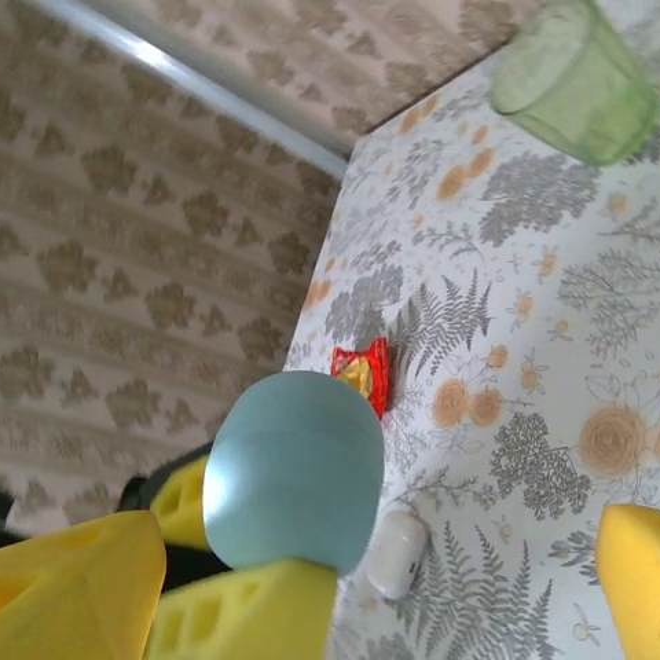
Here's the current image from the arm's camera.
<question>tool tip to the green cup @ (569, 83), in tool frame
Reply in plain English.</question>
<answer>The green cup @ (569, 83) is 11.8 cm right, 7.1 cm up and 27.9 cm forward.</answer>
